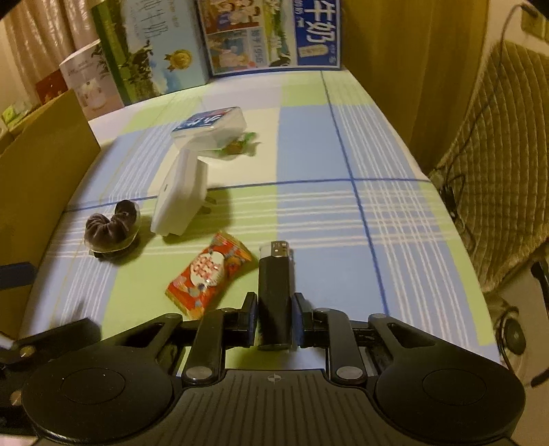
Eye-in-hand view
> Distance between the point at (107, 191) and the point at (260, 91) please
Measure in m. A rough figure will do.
0.30 m
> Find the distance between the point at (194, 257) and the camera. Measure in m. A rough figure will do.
0.21 m
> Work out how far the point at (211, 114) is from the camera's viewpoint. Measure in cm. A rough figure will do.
27 cm
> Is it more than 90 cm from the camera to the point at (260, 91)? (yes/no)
no
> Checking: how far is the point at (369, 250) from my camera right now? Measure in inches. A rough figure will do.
8 in
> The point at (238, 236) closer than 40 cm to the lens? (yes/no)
yes
